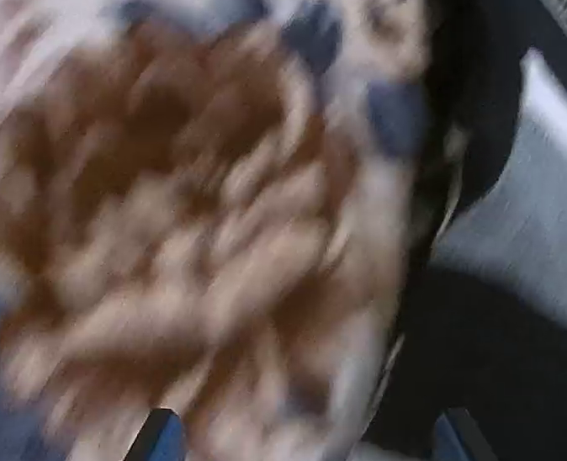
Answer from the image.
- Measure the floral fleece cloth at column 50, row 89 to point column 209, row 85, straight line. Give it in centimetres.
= 5.6
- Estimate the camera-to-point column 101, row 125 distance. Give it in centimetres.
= 15.6
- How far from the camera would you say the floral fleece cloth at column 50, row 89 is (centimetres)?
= 15.0
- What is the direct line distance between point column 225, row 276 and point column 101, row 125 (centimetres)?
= 6.4
